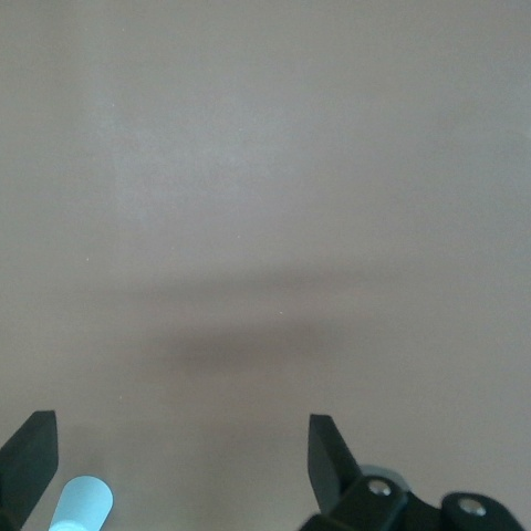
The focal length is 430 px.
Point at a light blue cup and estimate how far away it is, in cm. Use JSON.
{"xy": [85, 502], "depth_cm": 56.9}
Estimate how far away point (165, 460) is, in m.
0.614
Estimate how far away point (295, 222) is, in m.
0.567
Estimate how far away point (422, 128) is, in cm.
54.9
